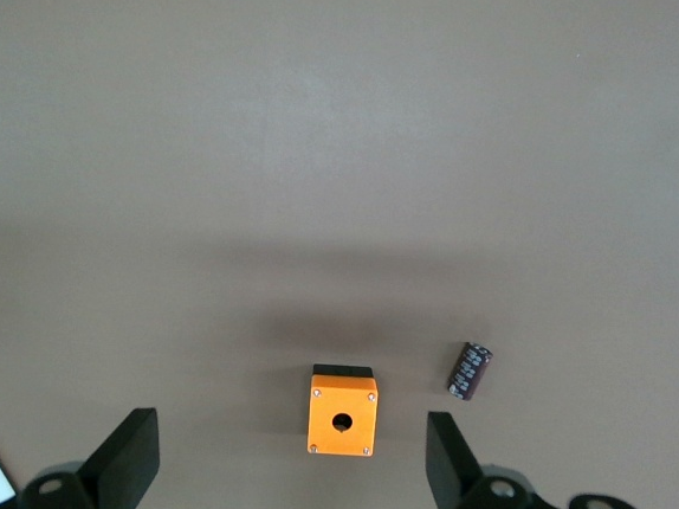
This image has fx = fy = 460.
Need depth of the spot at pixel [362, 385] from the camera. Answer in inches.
19.6 in
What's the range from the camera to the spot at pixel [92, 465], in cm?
11.1 cm
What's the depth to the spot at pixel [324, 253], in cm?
52.2 cm
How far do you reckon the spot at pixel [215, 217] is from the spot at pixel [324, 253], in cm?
12.9 cm
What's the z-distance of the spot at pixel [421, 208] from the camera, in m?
0.516 m
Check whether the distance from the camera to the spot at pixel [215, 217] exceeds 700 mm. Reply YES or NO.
NO
